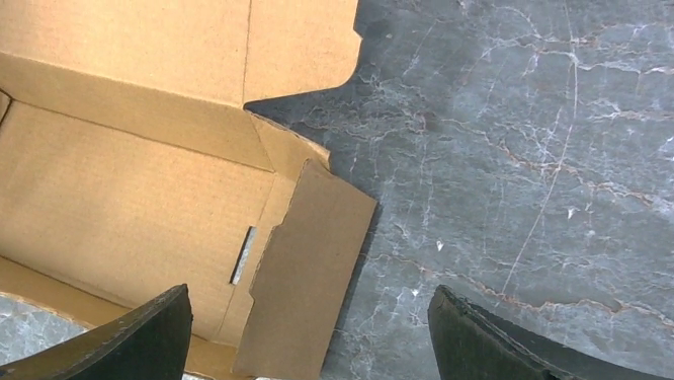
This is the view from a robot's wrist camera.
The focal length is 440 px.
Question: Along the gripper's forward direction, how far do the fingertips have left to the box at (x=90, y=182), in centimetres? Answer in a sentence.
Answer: The forward distance from the fingertips along the gripper's pointing direction to the box at (x=90, y=182) is 9.5 centimetres.

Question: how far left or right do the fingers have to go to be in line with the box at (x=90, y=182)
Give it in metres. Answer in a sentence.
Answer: The side offset from the fingertips to the box at (x=90, y=182) works out to 0.121 metres to the left.

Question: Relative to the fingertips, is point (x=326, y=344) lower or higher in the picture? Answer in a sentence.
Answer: In the picture, point (x=326, y=344) appears lower than the fingertips.

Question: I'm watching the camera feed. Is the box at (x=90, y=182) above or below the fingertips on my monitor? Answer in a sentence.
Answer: In the 2D image, the box at (x=90, y=182) is above the fingertips.

